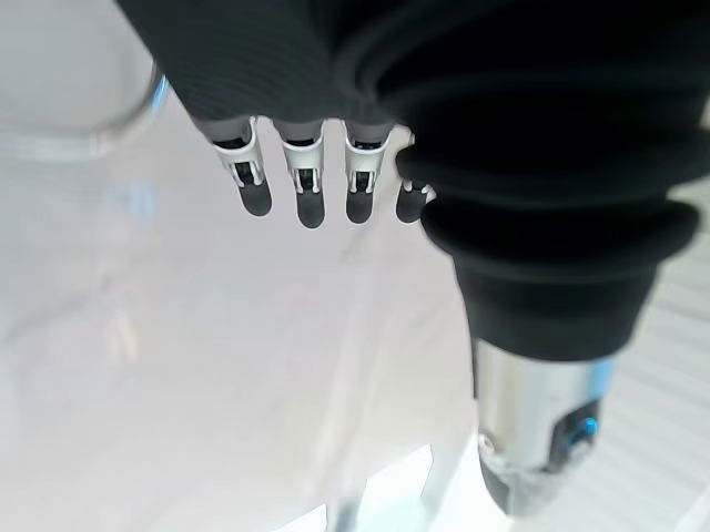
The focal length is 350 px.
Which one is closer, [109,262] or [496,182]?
[496,182]

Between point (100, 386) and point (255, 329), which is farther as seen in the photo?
point (255, 329)

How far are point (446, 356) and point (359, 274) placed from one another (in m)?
0.50

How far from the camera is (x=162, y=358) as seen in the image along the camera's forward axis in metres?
0.51

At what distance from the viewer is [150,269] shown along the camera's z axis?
1.502 feet

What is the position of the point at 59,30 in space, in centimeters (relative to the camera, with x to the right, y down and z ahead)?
(-29.6, -25.2, 33.1)

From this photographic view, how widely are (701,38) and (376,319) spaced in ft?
2.45

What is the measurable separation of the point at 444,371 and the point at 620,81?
110.1 cm

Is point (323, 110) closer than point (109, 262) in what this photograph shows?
Yes

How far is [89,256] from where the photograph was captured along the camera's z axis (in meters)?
0.41

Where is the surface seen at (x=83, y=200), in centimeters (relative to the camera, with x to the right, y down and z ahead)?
(-31.3, -9.8, 38.9)

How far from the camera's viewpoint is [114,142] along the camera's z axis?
0.39 m

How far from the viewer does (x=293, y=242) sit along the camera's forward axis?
0.57 m

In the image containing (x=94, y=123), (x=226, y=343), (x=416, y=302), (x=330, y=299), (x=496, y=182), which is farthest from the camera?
(x=416, y=302)

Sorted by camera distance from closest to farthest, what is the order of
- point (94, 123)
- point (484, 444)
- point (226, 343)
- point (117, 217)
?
1. point (484, 444)
2. point (94, 123)
3. point (117, 217)
4. point (226, 343)

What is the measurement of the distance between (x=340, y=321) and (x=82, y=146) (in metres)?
0.48

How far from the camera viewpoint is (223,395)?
601mm

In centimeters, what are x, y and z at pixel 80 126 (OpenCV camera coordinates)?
(-29.9, -17.0, 36.6)

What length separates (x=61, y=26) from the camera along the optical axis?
1.084 feet

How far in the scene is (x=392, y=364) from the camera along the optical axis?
884 millimetres

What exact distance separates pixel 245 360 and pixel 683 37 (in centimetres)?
63.3

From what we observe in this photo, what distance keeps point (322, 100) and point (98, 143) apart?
0.44m

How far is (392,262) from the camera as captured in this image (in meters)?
0.74
